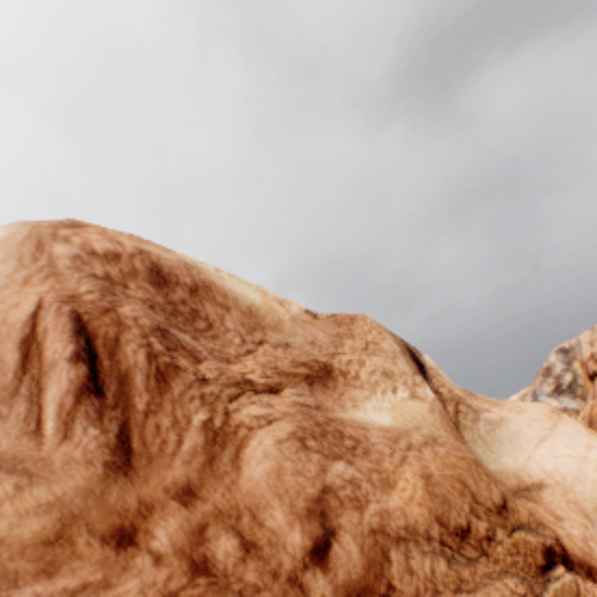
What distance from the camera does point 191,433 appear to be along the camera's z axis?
898 cm

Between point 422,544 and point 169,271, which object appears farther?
point 169,271

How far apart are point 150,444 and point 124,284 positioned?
9.91ft

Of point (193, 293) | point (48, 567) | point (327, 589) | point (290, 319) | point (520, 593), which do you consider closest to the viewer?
point (48, 567)

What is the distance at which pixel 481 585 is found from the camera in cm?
907

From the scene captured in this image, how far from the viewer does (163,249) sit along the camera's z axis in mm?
12241

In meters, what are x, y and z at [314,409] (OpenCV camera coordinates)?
(0.26, 1.76, 10.52)

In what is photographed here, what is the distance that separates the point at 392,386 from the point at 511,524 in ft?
10.3

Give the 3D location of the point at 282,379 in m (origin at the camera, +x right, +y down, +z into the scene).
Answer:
(-0.25, 1.37, 11.20)

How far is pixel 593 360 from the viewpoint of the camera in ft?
138

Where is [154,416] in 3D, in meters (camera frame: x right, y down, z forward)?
(-1.84, 1.57, 8.95)

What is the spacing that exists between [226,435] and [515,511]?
483cm

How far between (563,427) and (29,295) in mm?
9939

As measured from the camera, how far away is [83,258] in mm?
10737

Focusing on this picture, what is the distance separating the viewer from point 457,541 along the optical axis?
374 inches

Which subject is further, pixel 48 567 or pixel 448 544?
pixel 448 544

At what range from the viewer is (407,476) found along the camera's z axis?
9920 mm

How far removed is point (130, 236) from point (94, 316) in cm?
284

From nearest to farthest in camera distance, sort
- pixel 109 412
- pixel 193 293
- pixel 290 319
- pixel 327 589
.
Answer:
1. pixel 327 589
2. pixel 109 412
3. pixel 193 293
4. pixel 290 319

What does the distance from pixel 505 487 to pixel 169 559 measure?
6561 millimetres

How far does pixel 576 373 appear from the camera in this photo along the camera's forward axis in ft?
153

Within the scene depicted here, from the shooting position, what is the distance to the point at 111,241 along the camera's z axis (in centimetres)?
1143

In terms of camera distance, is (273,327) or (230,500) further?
(273,327)
